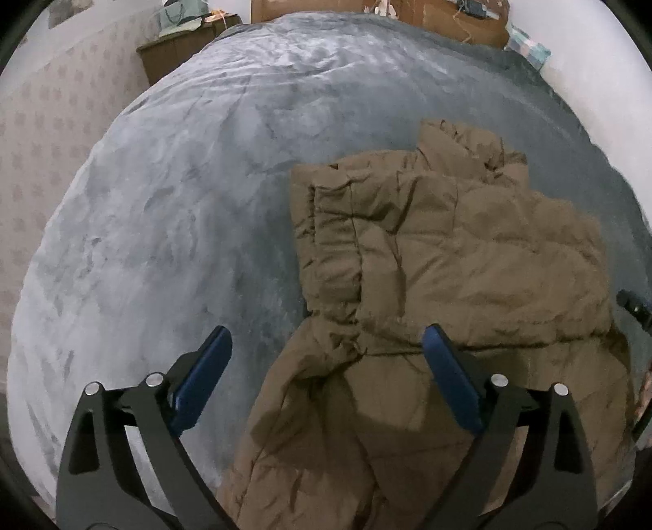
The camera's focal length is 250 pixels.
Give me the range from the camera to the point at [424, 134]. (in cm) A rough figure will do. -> 32 cm
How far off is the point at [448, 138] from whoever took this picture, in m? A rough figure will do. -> 0.31 m
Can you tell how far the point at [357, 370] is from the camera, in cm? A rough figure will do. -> 19 cm
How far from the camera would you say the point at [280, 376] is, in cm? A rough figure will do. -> 16 cm
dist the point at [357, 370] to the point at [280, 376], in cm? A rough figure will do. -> 6 cm
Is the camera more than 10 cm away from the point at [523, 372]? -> Yes
